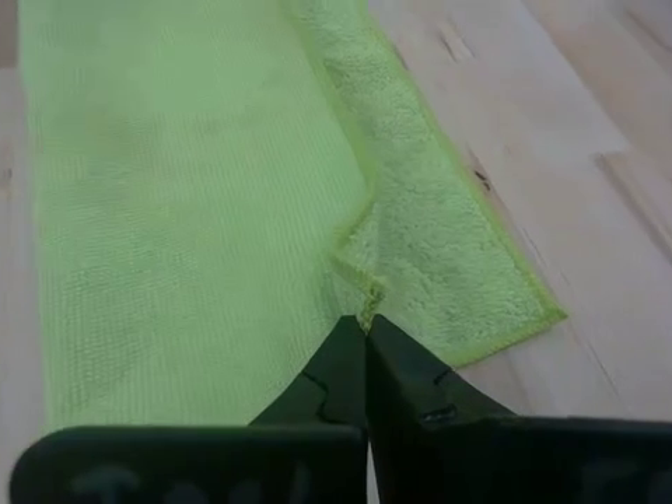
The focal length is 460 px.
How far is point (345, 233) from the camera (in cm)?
17.5
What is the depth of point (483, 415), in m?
0.061
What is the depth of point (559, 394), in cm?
15.0
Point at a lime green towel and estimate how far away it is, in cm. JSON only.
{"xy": [261, 205], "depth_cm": 18.1}
